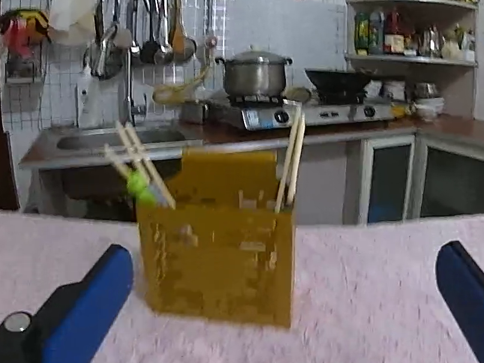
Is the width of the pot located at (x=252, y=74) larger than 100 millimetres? Yes
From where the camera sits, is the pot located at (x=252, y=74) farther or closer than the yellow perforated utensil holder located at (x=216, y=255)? Farther
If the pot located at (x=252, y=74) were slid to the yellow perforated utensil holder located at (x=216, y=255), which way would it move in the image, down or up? Down
